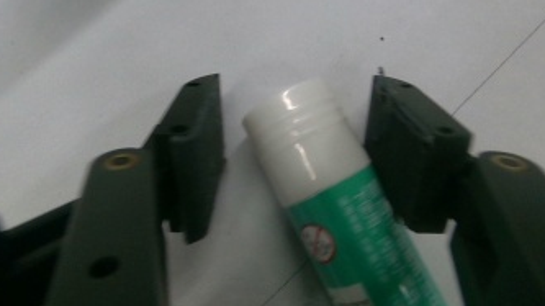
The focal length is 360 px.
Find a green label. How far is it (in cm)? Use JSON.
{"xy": [367, 262], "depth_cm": 7.9}
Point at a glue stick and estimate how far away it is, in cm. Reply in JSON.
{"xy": [383, 293], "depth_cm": 7.8}
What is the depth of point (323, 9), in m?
0.117
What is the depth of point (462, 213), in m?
0.068
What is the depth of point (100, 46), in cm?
11.0
